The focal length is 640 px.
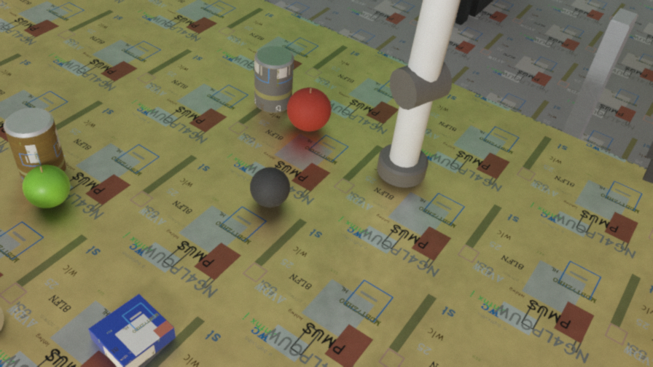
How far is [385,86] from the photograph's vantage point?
135.5 cm

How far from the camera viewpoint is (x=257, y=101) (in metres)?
1.253

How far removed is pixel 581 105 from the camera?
78.74 inches

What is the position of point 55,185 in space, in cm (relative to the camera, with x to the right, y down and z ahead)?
(-42.3, 0.3, 100.2)

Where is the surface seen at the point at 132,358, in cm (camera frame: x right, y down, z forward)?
(-25.1, 22.6, 83.0)

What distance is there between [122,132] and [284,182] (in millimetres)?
350

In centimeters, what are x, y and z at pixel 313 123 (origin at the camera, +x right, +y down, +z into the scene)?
(-2.3, -11.1, 118.5)

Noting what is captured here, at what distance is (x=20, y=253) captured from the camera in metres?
0.968

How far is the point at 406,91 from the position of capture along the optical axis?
1009 mm

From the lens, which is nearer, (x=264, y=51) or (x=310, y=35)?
(x=264, y=51)

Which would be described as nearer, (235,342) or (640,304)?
(235,342)

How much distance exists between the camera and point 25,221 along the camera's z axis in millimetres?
1013

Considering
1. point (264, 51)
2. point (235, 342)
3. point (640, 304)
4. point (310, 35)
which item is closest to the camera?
point (235, 342)

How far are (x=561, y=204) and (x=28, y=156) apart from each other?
35.50 inches

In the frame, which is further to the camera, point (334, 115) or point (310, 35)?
point (310, 35)

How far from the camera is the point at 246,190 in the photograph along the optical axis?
1102 millimetres

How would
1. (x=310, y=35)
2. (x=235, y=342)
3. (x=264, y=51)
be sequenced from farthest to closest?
(x=310, y=35) > (x=264, y=51) > (x=235, y=342)

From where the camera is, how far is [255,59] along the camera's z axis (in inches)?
47.20

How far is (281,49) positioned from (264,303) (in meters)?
0.517

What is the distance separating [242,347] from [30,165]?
1.536 feet

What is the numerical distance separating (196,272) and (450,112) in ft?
2.058

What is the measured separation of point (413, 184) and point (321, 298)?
0.295m

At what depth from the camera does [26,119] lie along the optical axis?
1021 mm
